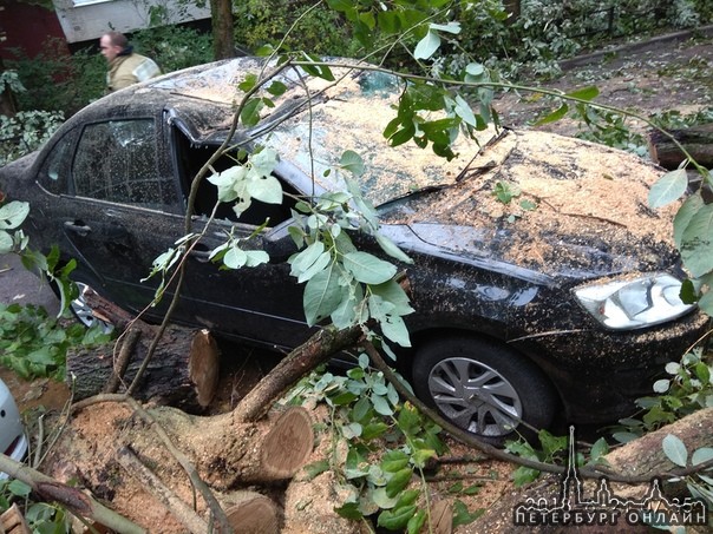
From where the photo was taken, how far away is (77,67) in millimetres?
9758

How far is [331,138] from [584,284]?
1.58 m

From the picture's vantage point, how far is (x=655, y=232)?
285 centimetres

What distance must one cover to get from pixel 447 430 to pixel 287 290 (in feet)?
4.42

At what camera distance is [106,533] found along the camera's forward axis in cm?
235

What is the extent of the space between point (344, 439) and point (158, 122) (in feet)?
6.94

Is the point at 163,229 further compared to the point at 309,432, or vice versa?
the point at 163,229

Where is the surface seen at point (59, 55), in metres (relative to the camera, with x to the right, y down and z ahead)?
(-4.81, -3.42, 9.86)

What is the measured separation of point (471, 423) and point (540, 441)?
0.36 m

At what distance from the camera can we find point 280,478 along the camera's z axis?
252 centimetres

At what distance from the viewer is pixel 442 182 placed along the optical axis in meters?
3.25

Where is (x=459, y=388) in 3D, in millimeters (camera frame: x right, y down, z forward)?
(502, 591, 2957)

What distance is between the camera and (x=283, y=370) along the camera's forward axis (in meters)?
2.35

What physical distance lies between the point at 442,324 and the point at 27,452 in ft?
7.04

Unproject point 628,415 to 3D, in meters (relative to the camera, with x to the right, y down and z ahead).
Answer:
(1.23, 0.67, 2.76)

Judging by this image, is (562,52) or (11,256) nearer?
(11,256)

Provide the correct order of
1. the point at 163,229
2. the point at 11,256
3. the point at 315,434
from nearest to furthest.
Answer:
the point at 315,434 < the point at 163,229 < the point at 11,256

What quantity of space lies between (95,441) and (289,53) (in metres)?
1.82

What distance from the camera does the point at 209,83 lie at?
3879mm

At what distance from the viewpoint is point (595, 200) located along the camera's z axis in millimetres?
3029

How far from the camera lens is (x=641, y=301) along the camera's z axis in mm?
2615

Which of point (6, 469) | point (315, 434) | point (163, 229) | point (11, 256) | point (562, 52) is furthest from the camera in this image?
point (562, 52)

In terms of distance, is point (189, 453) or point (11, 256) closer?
point (189, 453)
